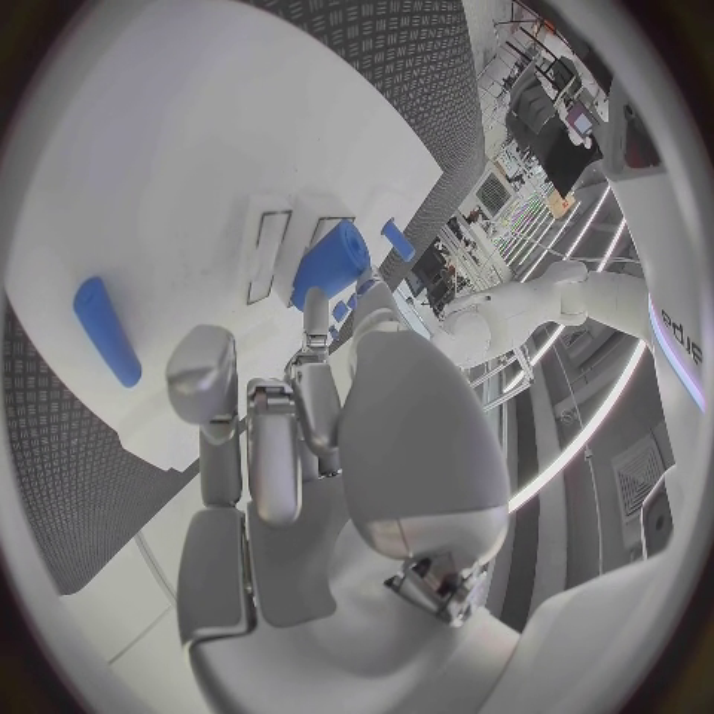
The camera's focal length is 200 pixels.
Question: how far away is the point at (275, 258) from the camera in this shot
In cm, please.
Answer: 11.1

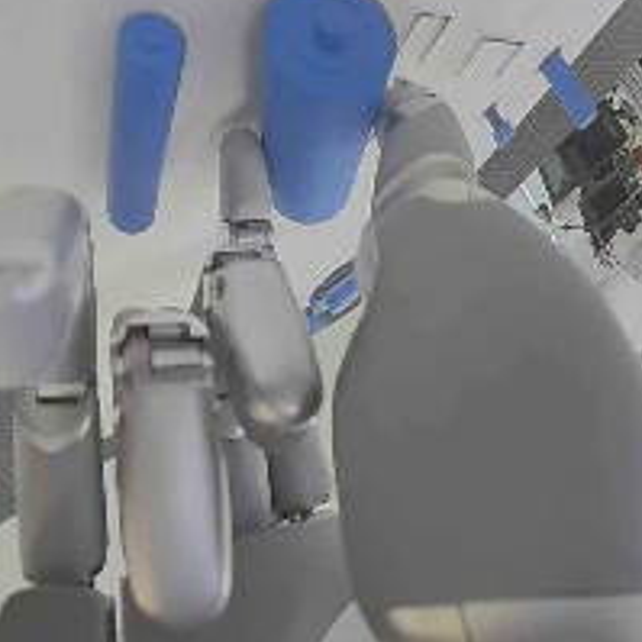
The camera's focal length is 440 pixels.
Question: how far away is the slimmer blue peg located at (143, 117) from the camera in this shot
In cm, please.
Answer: 8.3

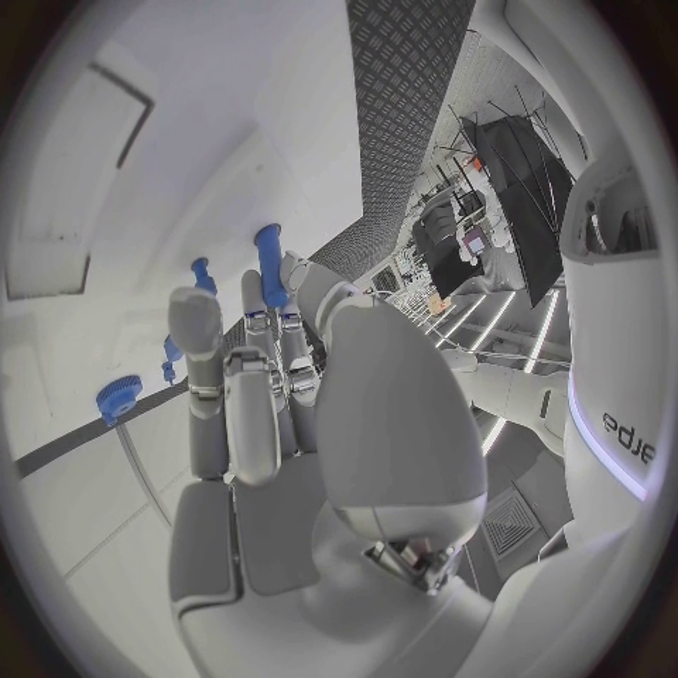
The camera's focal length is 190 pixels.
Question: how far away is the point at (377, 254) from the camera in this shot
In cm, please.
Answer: 47.0

